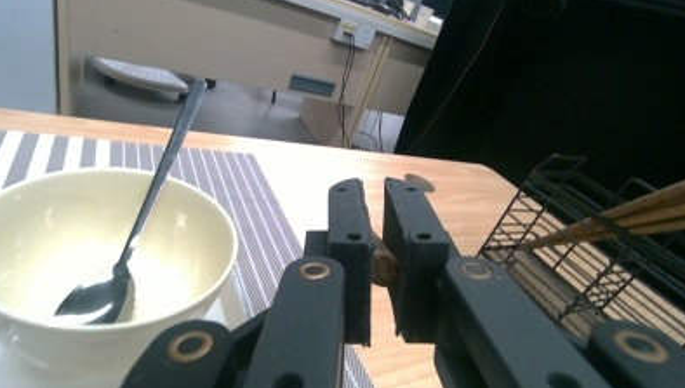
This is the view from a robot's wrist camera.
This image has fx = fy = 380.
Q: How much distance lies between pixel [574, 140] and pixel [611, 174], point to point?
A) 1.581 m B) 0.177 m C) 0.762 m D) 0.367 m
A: B
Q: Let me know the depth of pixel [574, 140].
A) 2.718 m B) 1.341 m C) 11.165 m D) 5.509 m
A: B
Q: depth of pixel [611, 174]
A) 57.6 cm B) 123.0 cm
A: B
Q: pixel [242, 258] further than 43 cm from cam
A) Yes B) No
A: B
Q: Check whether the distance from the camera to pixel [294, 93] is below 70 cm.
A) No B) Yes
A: A
